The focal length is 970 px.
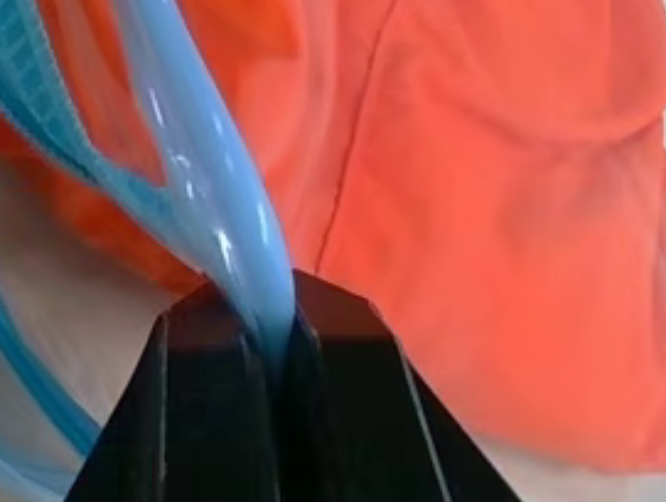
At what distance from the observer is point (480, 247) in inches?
6.68

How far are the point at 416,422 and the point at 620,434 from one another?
0.427 feet

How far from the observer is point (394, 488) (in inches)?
2.59

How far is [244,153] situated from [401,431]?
0.097 ft

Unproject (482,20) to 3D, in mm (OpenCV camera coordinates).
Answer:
(27, -43, 185)

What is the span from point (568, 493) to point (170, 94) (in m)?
0.13

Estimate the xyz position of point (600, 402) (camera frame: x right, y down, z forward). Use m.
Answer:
(0.049, 0.028, 0.187)

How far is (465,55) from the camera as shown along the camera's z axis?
17.8 centimetres

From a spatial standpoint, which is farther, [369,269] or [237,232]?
[369,269]

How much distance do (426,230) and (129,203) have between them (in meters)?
0.08

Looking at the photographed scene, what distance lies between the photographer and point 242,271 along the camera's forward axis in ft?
0.27

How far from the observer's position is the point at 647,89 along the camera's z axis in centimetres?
21.9

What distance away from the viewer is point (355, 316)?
79 mm

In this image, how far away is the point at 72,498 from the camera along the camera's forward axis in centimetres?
6.4

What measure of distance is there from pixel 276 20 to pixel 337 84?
0.02 metres

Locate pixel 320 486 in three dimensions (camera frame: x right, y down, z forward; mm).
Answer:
(-1, 16, 66)

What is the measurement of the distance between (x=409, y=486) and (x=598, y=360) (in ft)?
0.42

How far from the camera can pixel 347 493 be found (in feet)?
0.21

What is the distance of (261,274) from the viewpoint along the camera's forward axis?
8.2 centimetres
